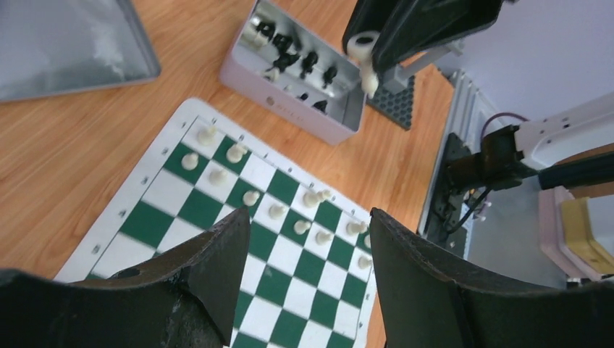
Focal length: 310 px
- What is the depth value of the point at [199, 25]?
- 39.0cm
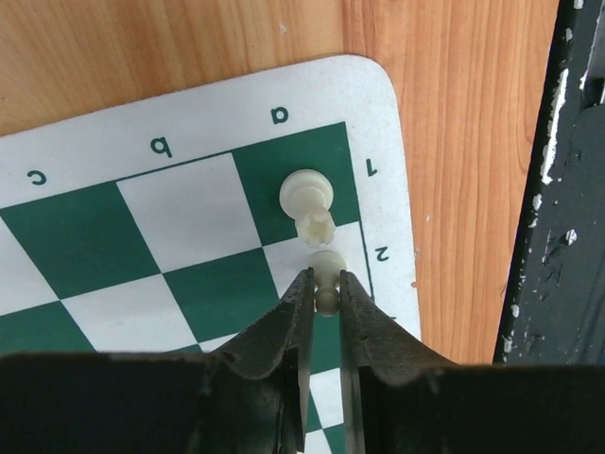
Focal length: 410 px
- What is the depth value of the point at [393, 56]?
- 12.3cm
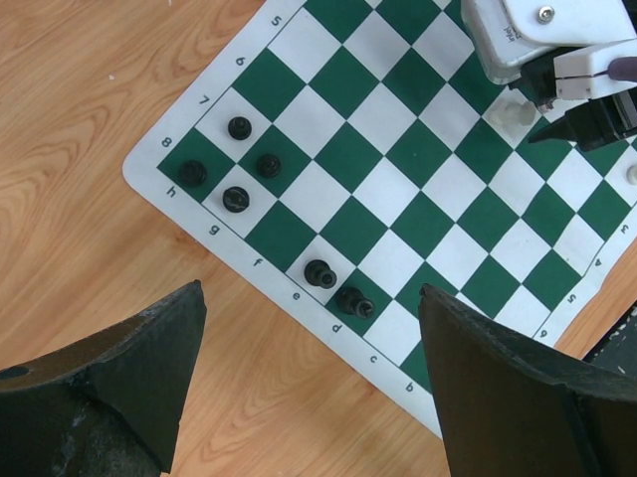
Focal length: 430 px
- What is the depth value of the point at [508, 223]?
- 33.2cm
